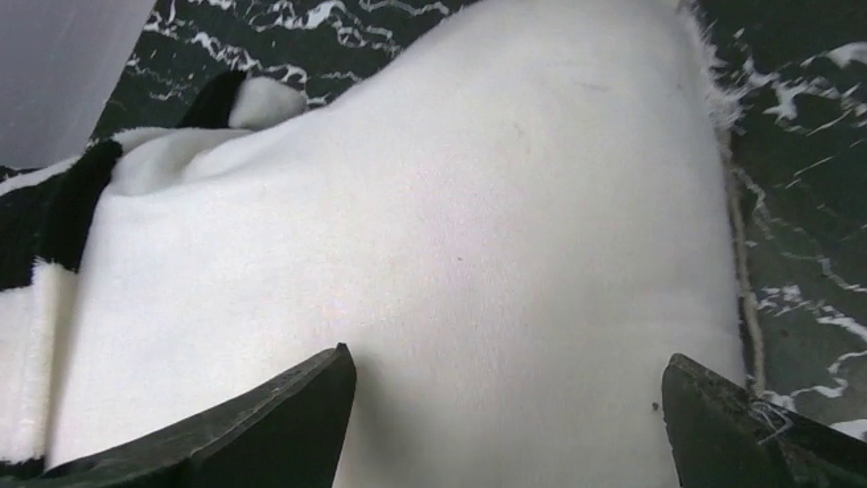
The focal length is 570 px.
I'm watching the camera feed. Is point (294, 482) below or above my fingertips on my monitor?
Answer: below
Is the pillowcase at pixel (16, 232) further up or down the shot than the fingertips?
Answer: up
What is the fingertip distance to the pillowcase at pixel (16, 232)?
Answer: 197 mm
